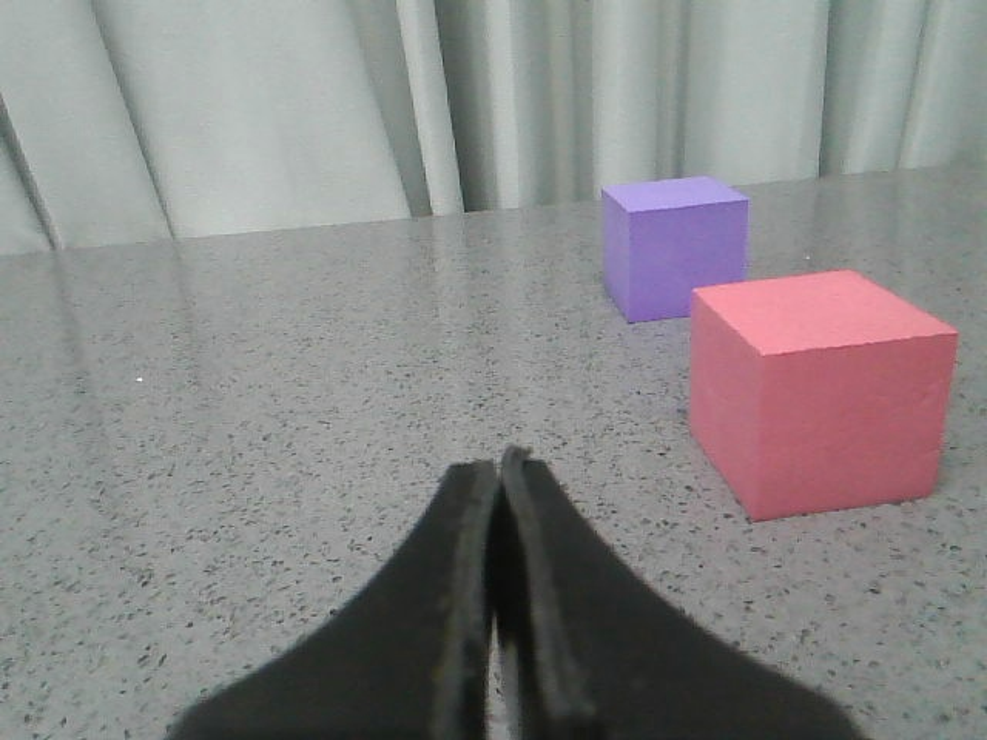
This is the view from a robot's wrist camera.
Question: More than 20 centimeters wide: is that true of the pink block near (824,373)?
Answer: No.

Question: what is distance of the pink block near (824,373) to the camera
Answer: About 22.3 centimeters.

